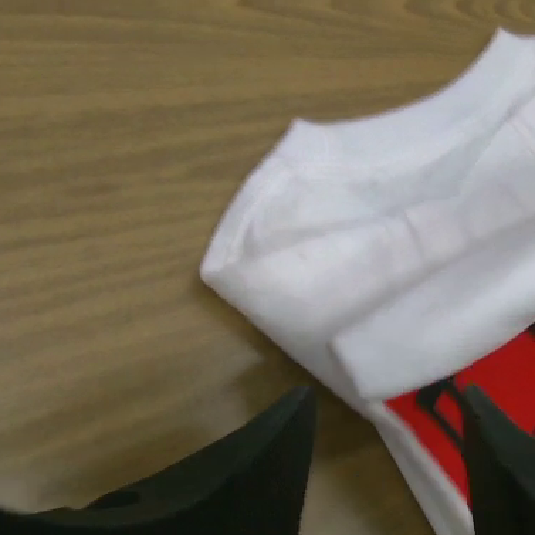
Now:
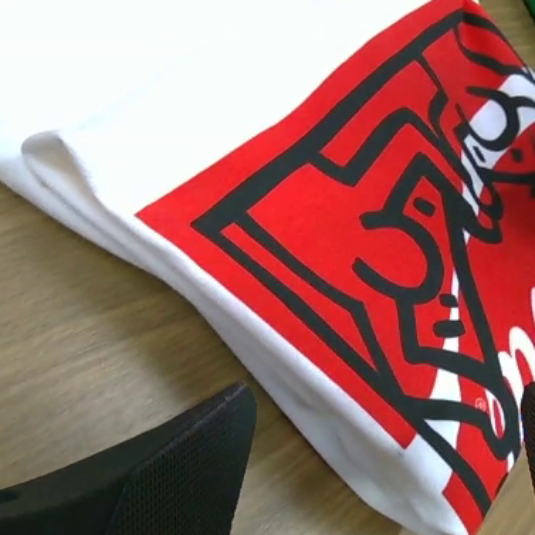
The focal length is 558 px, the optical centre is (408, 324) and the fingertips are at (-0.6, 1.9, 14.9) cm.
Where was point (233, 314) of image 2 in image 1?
[422, 468]
